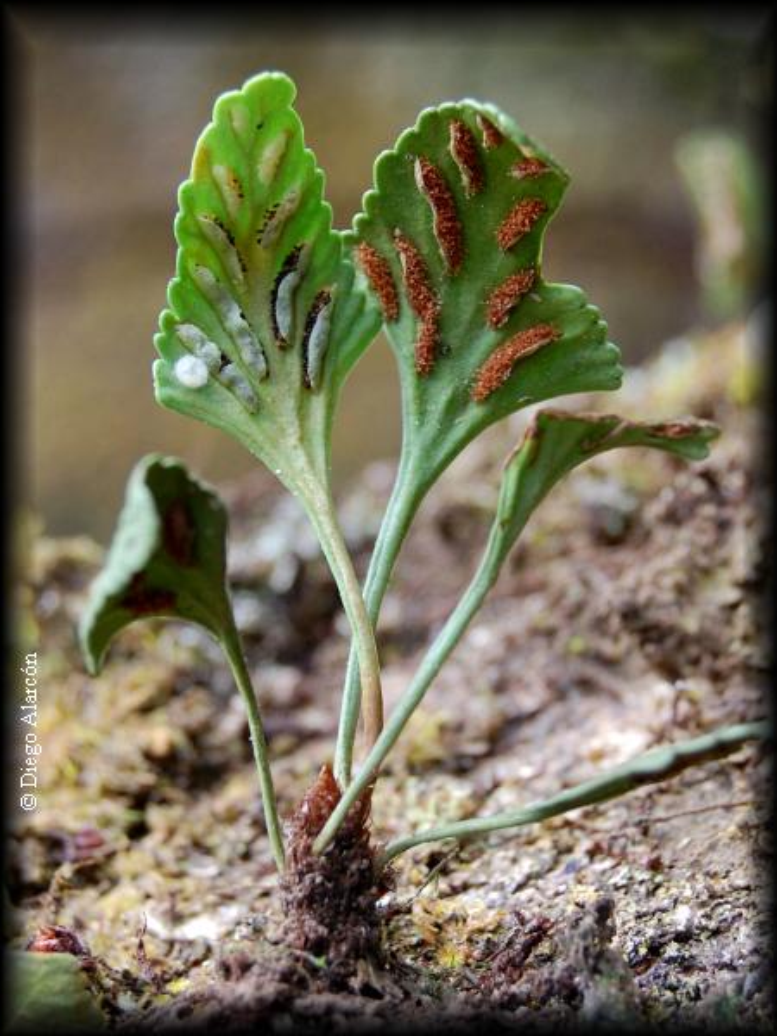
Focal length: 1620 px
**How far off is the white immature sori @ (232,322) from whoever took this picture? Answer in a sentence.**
From where the picture was taken, the white immature sori @ (232,322) is about 91 mm away.

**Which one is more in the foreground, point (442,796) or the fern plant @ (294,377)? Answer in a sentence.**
Comparing point (442,796) and the fern plant @ (294,377), the smaller distance from the camera belongs to the fern plant @ (294,377).

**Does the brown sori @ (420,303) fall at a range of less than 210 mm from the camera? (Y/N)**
Y

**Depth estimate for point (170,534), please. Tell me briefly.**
Measured from the camera, point (170,534) is 91 mm away.

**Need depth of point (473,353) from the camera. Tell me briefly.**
The depth of point (473,353) is 92 mm.

